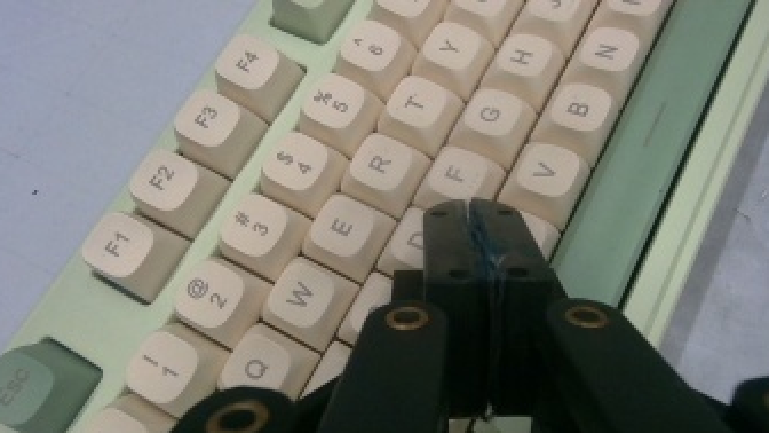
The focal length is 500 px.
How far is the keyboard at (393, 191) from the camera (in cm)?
12.9
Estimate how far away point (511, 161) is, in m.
0.123
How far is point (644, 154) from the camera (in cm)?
11.6
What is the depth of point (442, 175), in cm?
12.0
